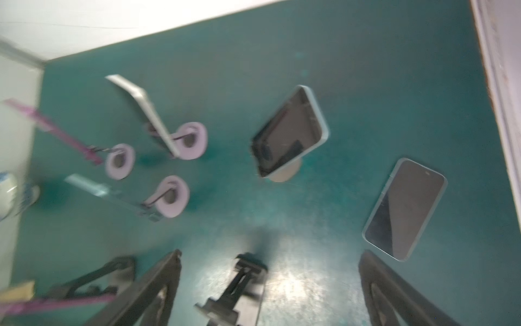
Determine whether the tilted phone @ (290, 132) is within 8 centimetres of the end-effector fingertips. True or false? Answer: false
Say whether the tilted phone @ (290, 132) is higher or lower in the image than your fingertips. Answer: higher
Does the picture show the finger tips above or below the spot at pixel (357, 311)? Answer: above
